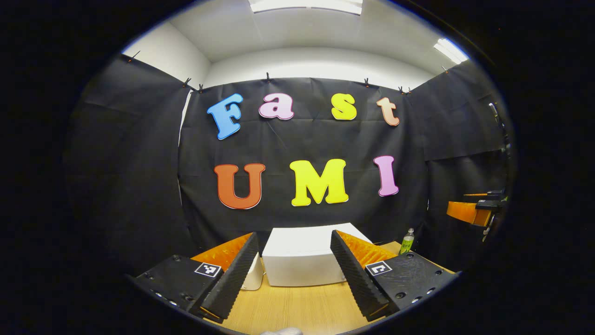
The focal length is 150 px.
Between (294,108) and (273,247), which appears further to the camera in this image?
(294,108)

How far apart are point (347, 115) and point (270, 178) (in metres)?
0.630

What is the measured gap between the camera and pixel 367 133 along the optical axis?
0.830 meters

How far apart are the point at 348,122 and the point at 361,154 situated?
0.242 metres

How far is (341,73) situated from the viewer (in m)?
0.888

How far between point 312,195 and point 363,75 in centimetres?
115.3

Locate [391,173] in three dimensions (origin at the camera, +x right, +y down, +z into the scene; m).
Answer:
(0.596, 0.025, 0.799)

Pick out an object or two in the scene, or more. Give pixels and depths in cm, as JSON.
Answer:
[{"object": "green bottle", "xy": [407, 241], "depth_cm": 45.8}, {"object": "microwave", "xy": [302, 258], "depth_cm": 38.2}]

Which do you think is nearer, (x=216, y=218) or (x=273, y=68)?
(x=216, y=218)

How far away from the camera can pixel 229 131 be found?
771mm

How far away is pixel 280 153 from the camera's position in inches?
31.23

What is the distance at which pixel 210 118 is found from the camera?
77.9cm

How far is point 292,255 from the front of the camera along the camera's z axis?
387mm

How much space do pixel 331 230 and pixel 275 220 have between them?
31.1 cm

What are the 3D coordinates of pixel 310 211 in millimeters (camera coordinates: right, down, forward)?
(77, 256, 764)

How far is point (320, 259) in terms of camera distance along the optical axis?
381mm

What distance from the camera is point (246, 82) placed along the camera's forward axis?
82.5 cm

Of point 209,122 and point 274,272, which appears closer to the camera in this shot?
point 274,272
